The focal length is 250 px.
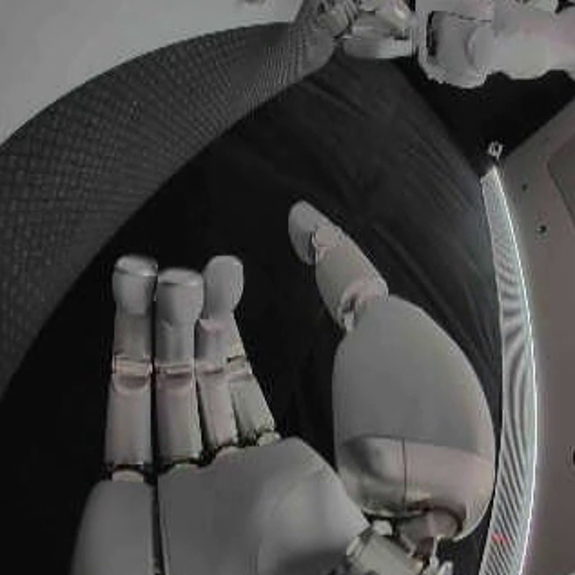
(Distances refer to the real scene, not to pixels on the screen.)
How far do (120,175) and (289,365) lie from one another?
1.624 feet

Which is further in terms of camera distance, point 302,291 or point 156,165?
point 302,291

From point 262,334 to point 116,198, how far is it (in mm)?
432

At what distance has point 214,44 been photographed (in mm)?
196

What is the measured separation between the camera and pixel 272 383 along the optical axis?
0.56 metres

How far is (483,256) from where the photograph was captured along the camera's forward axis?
149.0cm

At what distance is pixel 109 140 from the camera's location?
0.500 ft

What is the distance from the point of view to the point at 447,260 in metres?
1.14

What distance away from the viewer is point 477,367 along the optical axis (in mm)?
969

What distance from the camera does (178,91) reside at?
0.20 metres

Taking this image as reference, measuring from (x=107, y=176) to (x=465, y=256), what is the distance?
1.69 m

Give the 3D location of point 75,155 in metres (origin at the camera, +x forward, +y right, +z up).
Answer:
(0.125, -0.149, 0.077)

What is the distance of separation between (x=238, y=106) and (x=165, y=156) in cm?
16.1

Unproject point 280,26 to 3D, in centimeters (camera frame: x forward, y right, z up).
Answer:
(27.6, -0.8, 29.8)

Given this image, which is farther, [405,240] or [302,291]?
[405,240]

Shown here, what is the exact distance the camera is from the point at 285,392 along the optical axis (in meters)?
0.56

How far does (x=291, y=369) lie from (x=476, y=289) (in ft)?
4.30

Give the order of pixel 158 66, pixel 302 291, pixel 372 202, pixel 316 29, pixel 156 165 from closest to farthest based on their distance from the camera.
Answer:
1. pixel 158 66
2. pixel 156 165
3. pixel 316 29
4. pixel 302 291
5. pixel 372 202

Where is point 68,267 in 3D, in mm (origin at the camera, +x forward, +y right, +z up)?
(177, -208, 18)

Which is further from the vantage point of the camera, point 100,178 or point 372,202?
point 372,202

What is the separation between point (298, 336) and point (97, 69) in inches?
23.21

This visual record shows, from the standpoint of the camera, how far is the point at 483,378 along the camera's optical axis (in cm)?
97.0

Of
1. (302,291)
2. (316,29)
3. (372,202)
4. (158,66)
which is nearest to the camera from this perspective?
(158,66)
